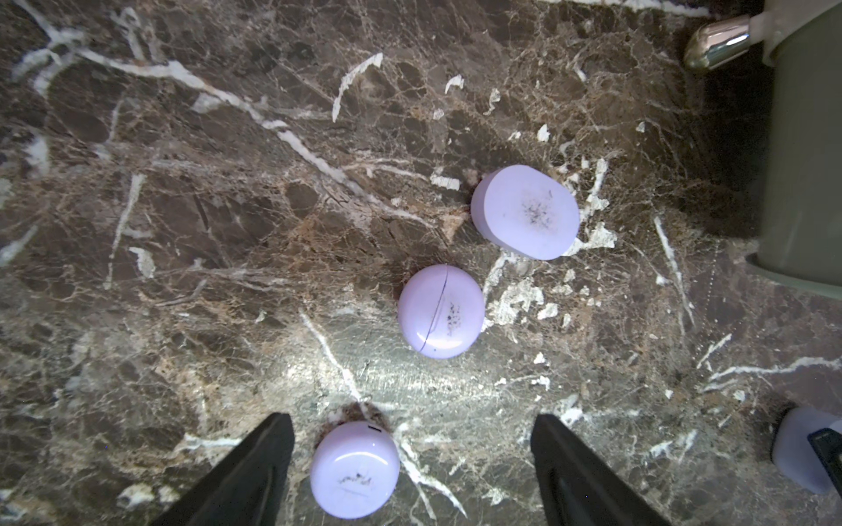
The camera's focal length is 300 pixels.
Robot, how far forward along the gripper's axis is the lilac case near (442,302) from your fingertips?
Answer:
Around 69 mm to go.
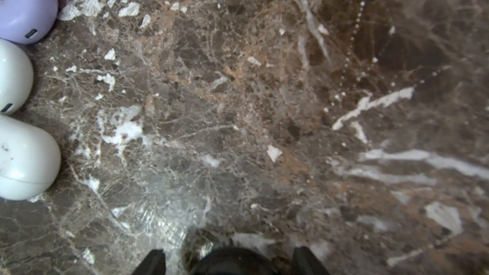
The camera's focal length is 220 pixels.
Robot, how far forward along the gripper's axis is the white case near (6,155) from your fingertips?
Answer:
Around 35 mm to go.
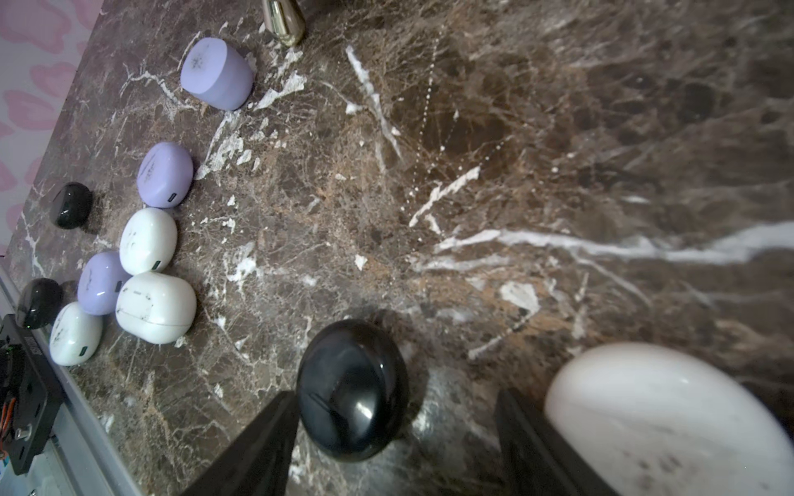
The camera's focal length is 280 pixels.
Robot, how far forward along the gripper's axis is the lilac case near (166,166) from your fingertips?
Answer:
Around 145 mm to go.
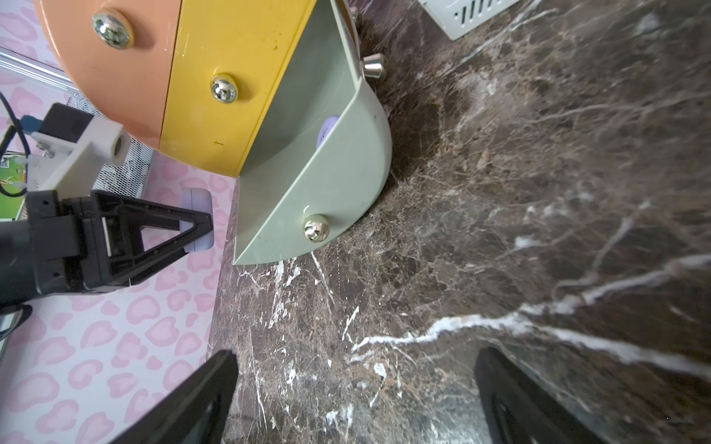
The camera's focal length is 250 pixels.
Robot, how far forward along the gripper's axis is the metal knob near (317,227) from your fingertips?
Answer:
Around 117 mm to go.
